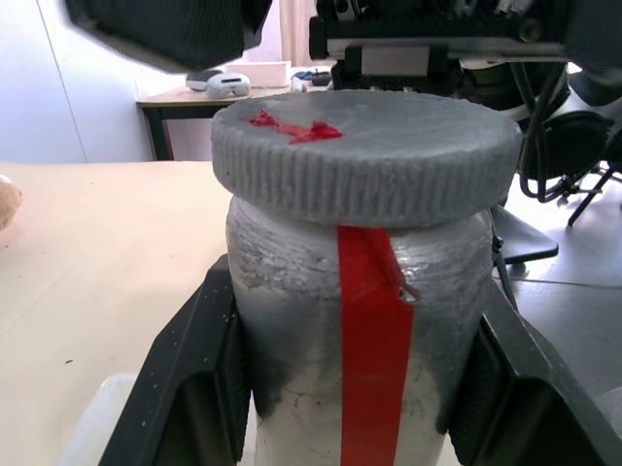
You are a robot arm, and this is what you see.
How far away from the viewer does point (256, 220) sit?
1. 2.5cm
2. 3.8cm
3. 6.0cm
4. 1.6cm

3

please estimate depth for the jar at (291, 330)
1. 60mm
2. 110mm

1

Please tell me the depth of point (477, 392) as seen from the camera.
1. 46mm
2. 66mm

2

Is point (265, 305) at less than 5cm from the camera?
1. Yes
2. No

2

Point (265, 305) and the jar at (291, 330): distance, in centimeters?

0.6cm

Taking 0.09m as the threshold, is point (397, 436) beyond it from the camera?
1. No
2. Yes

1

